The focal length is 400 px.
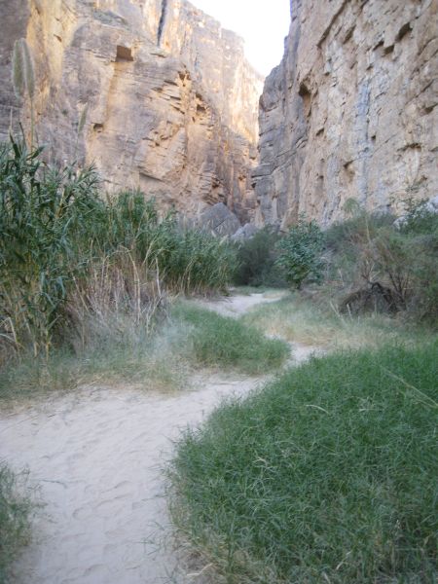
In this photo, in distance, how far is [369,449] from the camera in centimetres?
183

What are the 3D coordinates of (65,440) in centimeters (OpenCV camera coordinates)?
(-109, 105, 287)

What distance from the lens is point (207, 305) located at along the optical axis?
28.8 feet

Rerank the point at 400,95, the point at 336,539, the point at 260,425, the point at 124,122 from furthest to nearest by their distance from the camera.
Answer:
1. the point at 124,122
2. the point at 400,95
3. the point at 260,425
4. the point at 336,539

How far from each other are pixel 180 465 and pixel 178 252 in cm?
650

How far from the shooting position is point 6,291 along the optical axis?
3873 millimetres

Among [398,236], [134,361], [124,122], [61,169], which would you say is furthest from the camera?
[124,122]

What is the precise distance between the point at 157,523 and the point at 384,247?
16.0ft

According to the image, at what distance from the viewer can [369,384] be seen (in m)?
2.42

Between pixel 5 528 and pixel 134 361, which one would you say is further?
pixel 134 361

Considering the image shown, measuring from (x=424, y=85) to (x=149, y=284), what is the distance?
33.3 feet

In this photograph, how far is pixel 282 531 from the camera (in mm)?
1543

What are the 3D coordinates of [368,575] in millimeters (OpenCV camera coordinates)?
(497, 943, 1346)

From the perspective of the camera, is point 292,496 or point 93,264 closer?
point 292,496

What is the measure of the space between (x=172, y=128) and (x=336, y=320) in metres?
23.6

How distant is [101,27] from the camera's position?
24953 millimetres

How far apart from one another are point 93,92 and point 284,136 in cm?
1183

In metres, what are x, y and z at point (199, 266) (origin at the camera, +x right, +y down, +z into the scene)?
(-0.46, -0.60, 9.35)

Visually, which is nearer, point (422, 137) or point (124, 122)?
point (422, 137)

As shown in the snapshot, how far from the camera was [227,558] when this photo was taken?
4.89 ft

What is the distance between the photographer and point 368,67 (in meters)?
13.9

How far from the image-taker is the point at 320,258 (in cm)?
938

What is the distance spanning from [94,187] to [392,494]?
169 inches
